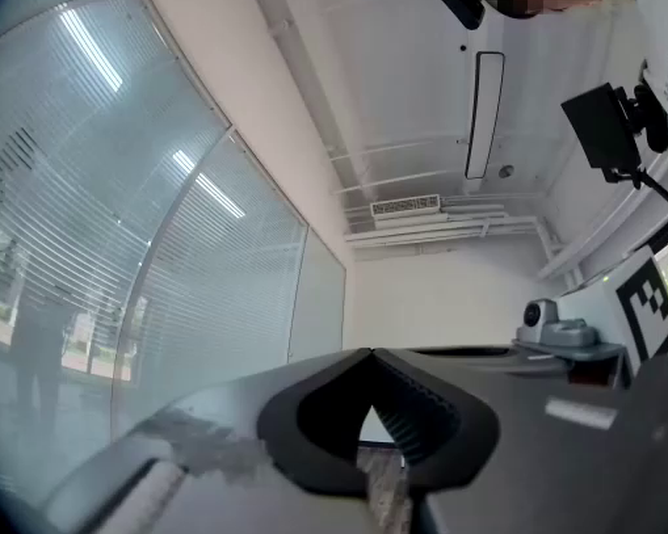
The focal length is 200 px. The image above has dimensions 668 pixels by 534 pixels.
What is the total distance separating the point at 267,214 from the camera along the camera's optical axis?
61.19 inches

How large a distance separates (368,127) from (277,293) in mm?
2238

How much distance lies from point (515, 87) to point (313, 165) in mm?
2648

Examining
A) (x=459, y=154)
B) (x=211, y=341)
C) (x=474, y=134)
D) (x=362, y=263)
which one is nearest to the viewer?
(x=211, y=341)

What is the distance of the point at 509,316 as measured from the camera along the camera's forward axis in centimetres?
231.5

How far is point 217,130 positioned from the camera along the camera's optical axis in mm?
1018

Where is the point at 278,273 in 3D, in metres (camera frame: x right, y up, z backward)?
(-0.472, -0.060, -1.703)

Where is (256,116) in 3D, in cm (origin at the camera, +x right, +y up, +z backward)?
(-66.6, 117.7, -129.9)

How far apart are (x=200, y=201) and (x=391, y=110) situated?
2.255 metres

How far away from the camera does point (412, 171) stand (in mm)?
2642

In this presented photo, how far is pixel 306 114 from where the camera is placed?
202.9cm

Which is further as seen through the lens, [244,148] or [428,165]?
[428,165]

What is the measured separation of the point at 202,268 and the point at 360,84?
2328 millimetres

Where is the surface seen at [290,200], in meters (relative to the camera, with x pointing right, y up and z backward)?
(-0.430, 0.637, -1.844)

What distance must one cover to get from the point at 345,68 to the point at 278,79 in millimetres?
725

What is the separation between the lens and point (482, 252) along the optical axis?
283.1cm

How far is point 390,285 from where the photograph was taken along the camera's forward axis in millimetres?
3315

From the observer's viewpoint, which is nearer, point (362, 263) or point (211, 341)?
point (211, 341)

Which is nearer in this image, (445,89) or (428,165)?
(445,89)

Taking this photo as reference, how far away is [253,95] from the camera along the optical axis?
1.225 m

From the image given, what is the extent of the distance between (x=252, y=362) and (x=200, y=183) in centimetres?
120.9

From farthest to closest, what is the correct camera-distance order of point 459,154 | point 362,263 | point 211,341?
point 362,263
point 459,154
point 211,341

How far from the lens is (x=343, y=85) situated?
166.9 centimetres
